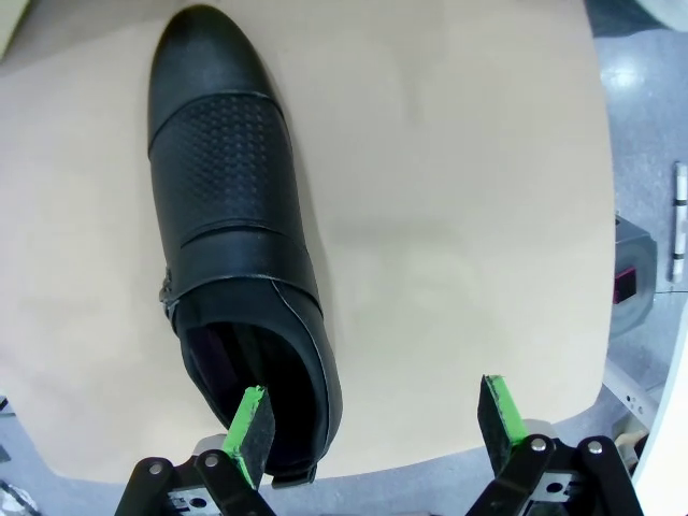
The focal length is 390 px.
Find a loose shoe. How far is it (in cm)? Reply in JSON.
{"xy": [237, 248], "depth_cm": 15.9}
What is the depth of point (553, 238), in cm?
25.2
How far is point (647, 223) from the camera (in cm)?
115.1
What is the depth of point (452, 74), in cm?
21.9
